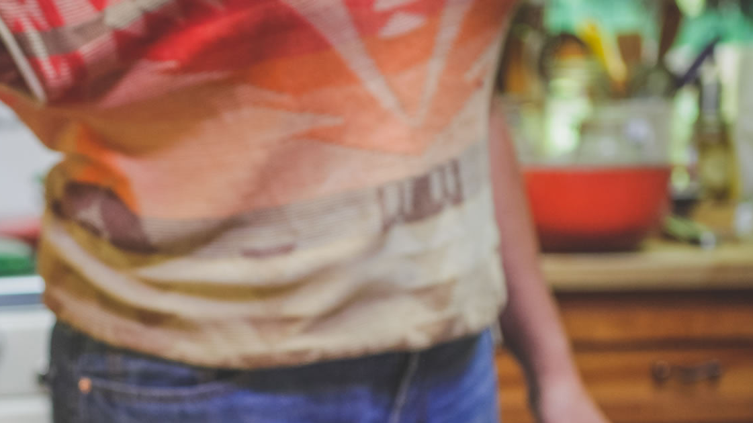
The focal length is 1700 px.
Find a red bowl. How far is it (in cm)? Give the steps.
Pixel: (596, 205)
Opposite edges: (532, 209), (668, 202)
Size in the image = √((668 − 532)² + (209 − 202)²) = 136 px
Actual size ≈ 17.8 cm
Distance = focal length × actual size ÷ size in the image = 1700 × 17.8 ÷ 136 = 222.5 cm
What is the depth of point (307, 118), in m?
1.145
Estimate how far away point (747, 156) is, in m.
2.712
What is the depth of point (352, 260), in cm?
116.7
